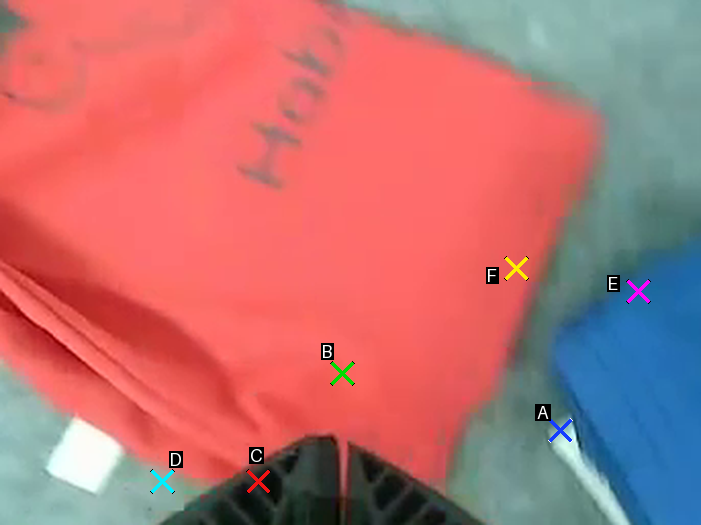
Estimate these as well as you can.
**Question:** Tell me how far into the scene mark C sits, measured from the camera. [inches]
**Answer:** 4.9

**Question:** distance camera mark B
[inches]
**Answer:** 10.7

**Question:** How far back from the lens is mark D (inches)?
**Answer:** 10.6

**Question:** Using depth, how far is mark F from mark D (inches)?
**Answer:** 4.8

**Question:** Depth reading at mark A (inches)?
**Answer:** 10.9

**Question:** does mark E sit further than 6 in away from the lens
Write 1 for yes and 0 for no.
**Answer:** 1

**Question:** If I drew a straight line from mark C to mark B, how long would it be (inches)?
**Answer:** 5.8

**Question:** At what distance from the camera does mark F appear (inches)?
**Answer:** 10.7

